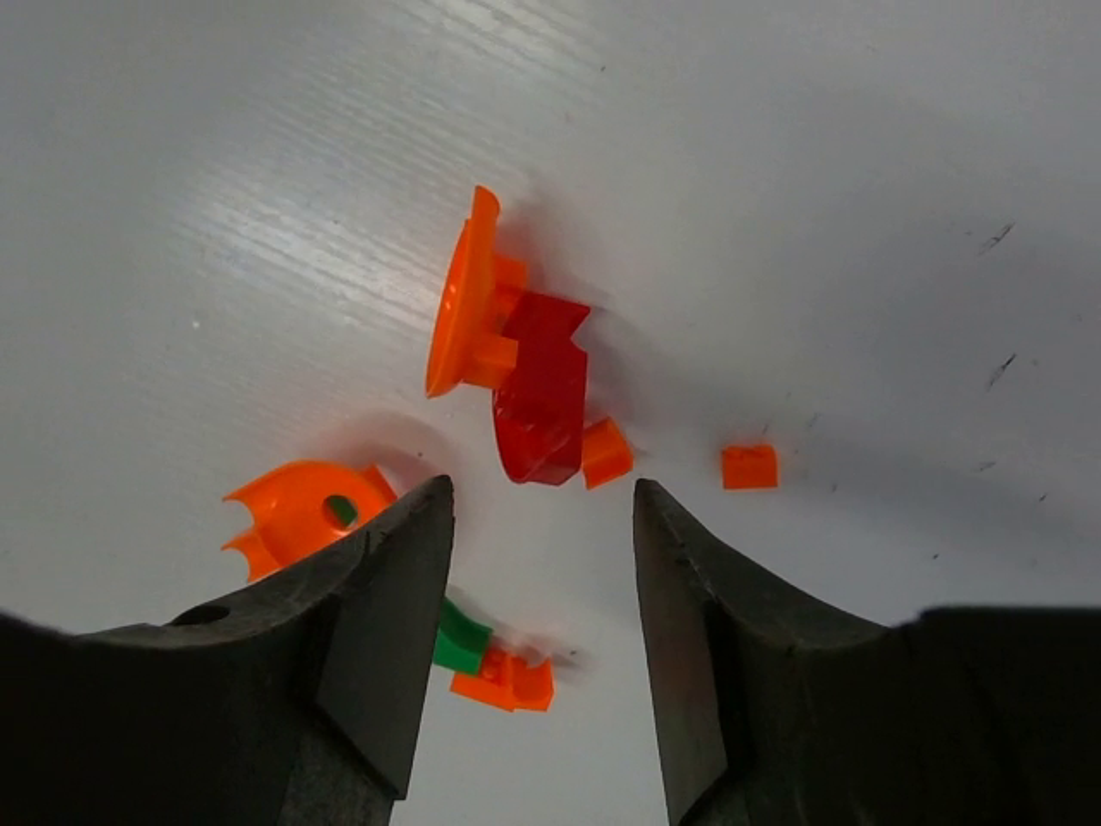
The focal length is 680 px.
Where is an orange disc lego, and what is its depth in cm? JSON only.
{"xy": [472, 353], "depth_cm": 17.0}
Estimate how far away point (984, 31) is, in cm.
15.8
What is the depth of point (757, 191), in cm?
17.8
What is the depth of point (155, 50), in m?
0.19
